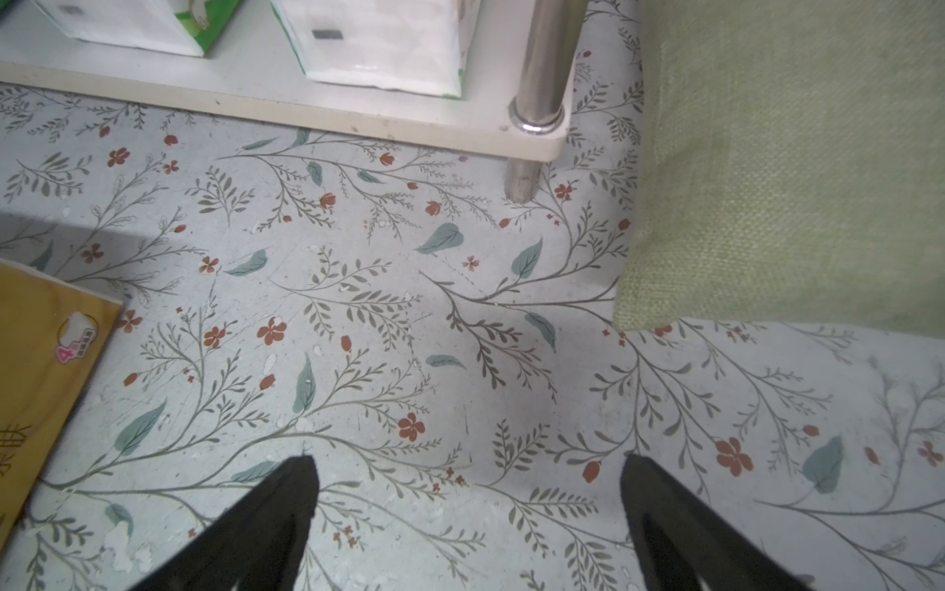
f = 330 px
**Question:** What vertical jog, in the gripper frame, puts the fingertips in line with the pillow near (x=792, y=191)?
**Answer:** 6.3 centimeters up

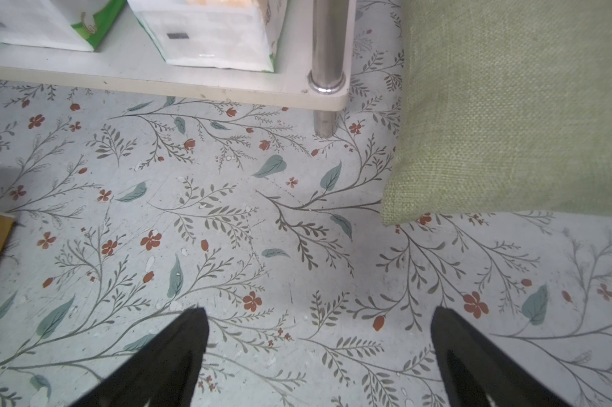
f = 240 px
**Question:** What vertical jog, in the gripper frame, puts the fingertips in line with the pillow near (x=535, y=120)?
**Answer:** 5.8 centimeters up

